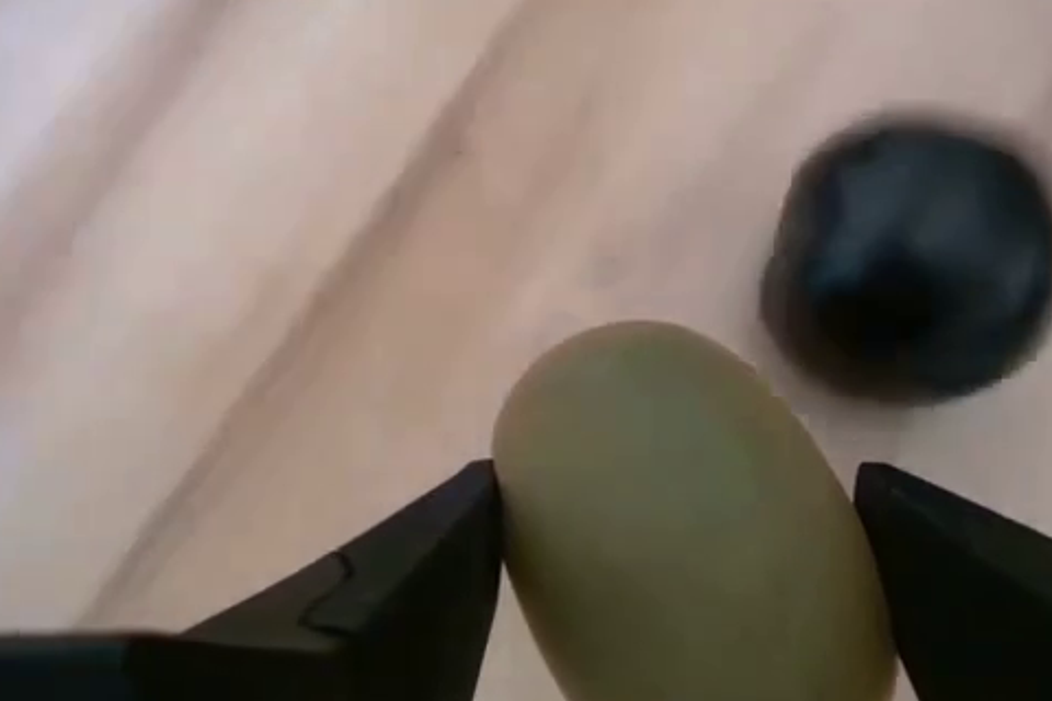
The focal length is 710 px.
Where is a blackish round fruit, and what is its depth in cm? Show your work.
Pixel: (915, 268)
Edge pixels: (889, 398), (943, 125)
Apparent span = √((943 - 889)² + (398 - 125)²) = 278 px
Actual span ≈ 5.0 cm
Distance from the camera = focal length × actual span / apparent span = 710 × 5.0 / 278 = 12.8 cm
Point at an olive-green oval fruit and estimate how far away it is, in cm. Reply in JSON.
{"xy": [691, 564], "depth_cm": 8.6}
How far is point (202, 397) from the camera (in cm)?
17.6
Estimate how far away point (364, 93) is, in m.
0.184
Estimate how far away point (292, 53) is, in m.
0.187
